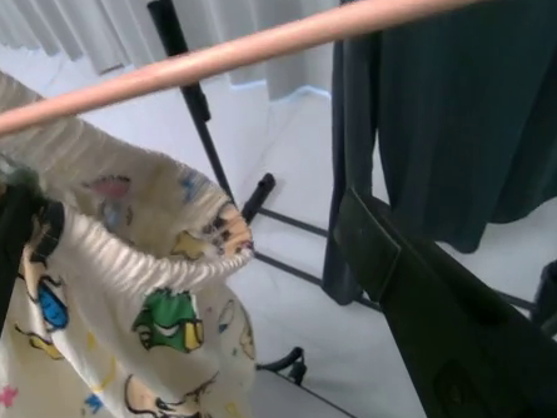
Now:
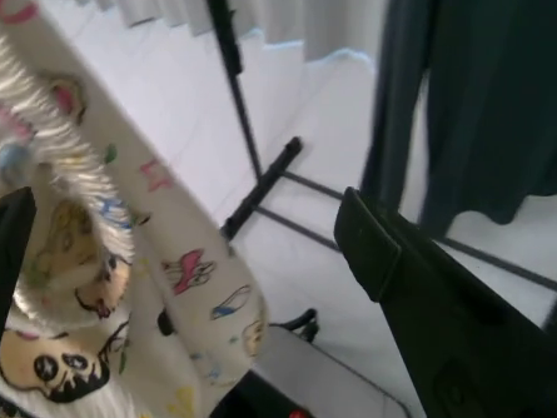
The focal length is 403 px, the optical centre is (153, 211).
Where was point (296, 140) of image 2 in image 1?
[268, 177]
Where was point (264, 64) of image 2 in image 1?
[231, 105]
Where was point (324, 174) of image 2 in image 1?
[298, 210]
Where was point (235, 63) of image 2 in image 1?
[203, 111]
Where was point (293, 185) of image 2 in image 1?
[269, 222]
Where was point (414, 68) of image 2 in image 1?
[366, 121]
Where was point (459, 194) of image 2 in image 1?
[424, 224]
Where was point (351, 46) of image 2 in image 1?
[311, 84]
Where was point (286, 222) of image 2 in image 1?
[266, 259]
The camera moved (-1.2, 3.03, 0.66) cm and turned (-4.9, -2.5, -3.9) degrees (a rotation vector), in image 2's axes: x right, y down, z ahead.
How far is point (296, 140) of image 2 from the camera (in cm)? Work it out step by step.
In image 1: (268, 177)
Lens distortion: small
Corrected for the turn = (268, 177) rotated by (4.9, 2.5, 3.9) degrees = (292, 150)
Shift in y = 150 - 140 = 10 px
Pixels from centre = 150 - 211 = -61 px
Depth = (focal length * move down - pixels from centre * move ahead) / shift = (403 * 3.03 - (-61) * 0.66) / 10 = (1221.09 - (-40.26)) / 10 = 1261.35 / 10 = 126.1 cm
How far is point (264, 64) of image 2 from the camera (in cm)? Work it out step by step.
In image 1: (231, 105)
Lens distortion: small
Corrected for the turn = (231, 105) rotated by (4.9, 2.5, 3.9) degrees = (260, 72)
Shift in y = 72 - 64 = 8 px, too small to triangulate
Estimated depth ≈ 153.2 cm
